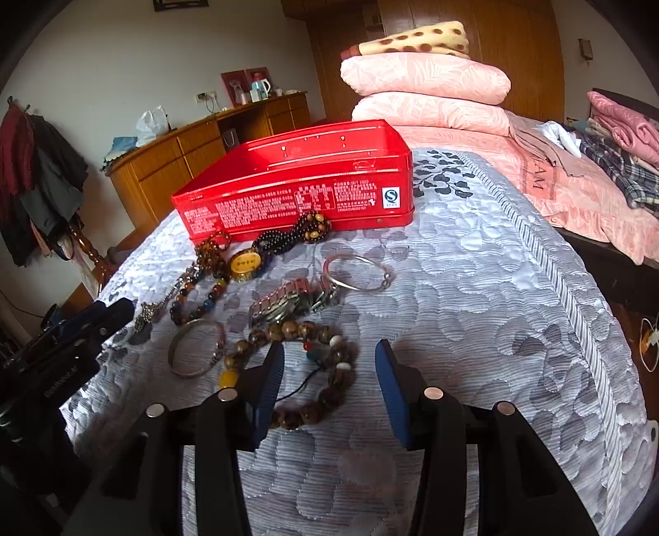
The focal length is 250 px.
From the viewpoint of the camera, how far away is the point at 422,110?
732 millimetres

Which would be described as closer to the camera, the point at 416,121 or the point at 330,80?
the point at 416,121

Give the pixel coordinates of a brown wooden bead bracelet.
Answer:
(313,363)

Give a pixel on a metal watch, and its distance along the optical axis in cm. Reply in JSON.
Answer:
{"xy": [288, 303], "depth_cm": 16.0}

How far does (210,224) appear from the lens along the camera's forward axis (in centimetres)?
24.0

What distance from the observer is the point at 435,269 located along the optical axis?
0.176 meters

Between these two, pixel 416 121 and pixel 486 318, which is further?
pixel 416 121

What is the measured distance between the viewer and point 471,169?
0.310m

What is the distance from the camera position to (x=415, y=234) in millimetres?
211

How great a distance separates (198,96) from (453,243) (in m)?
2.572

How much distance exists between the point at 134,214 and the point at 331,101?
11.272ft

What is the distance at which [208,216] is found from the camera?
9.16 inches

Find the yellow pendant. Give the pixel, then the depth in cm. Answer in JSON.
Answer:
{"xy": [245, 264], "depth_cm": 20.8}

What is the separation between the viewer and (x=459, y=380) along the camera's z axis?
0.113 meters

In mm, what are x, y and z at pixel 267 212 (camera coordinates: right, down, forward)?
(-58, -64, 226)

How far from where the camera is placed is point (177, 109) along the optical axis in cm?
150.9

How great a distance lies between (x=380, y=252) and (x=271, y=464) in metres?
0.169

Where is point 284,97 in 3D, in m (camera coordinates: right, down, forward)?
(-0.468, -1.882, 2.080)

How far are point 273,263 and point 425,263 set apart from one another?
0.413 ft

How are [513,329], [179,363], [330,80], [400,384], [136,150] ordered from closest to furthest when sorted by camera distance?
1. [400,384]
2. [513,329]
3. [179,363]
4. [136,150]
5. [330,80]
